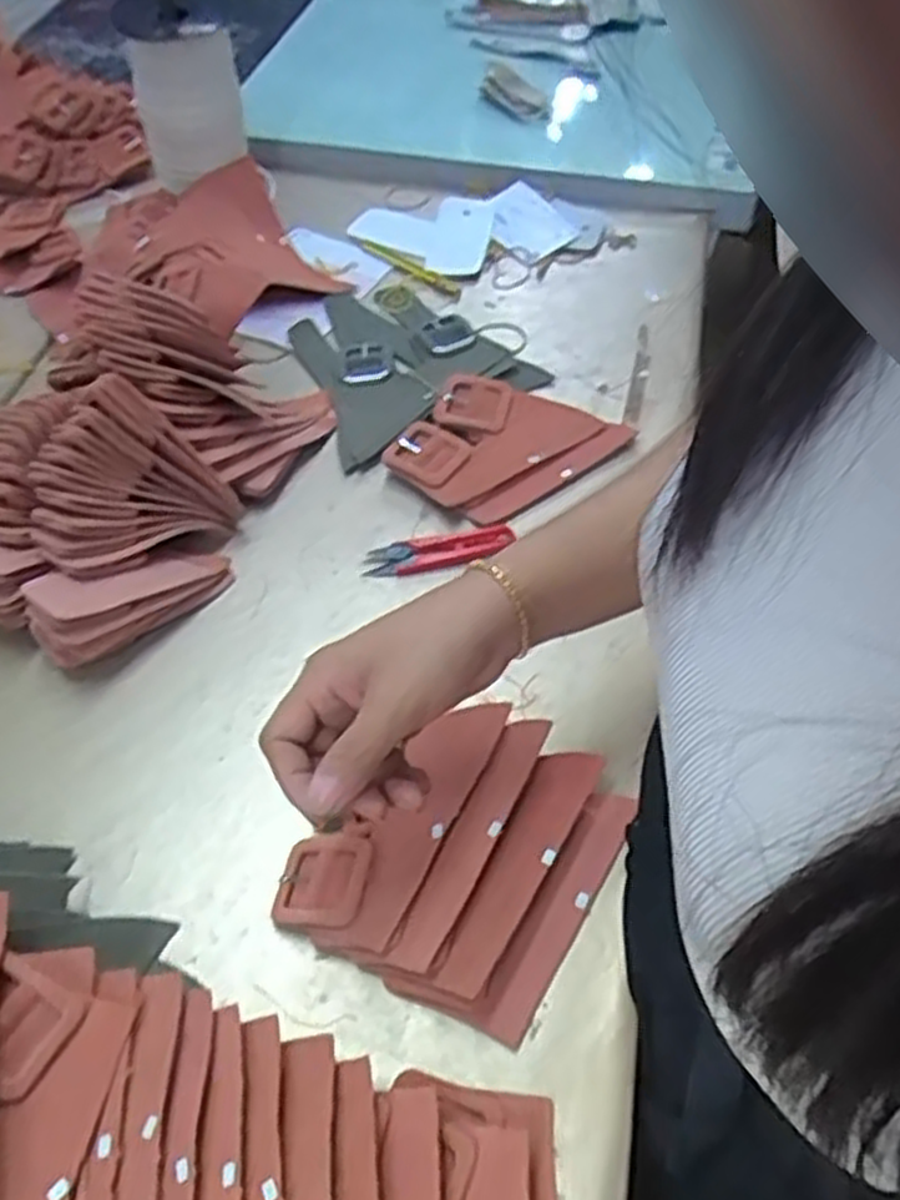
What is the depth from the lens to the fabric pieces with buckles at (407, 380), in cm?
73.9
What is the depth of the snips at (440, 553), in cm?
62.0
